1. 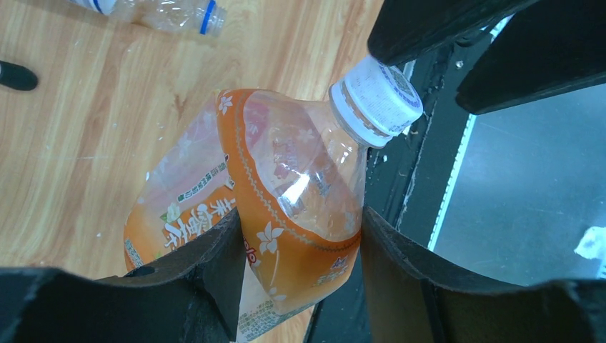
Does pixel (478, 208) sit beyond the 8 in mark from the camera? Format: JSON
{"result": true}
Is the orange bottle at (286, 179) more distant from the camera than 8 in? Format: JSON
{"result": false}
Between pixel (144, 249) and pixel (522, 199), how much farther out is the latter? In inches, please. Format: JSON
{"result_in": 10.1}
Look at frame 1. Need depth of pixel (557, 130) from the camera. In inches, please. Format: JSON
{"result_in": 17.3}
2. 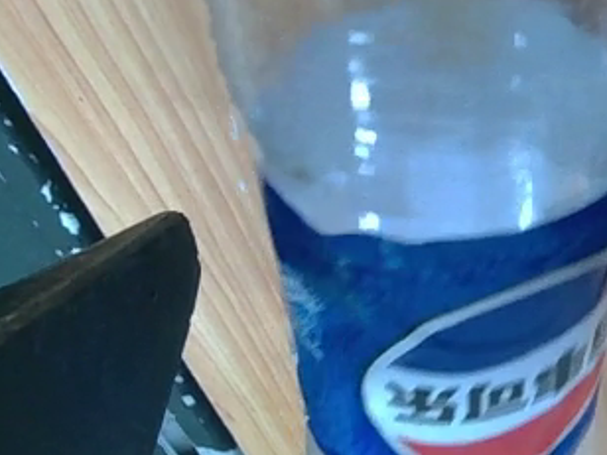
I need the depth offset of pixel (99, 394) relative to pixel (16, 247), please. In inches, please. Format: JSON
{"result_in": -4.0}
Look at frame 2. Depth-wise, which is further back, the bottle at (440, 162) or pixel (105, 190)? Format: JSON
{"result": "pixel (105, 190)"}
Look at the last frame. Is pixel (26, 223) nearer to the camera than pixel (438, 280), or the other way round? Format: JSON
{"result": "pixel (438, 280)"}
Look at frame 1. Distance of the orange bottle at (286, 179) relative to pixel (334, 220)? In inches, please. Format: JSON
{"result_in": 0.9}
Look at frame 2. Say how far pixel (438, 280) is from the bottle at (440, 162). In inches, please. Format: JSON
{"result_in": 0.7}
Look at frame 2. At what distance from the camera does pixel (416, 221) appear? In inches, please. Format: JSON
{"result_in": 4.7}
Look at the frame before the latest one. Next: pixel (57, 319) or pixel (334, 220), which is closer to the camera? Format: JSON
{"result": "pixel (57, 319)"}
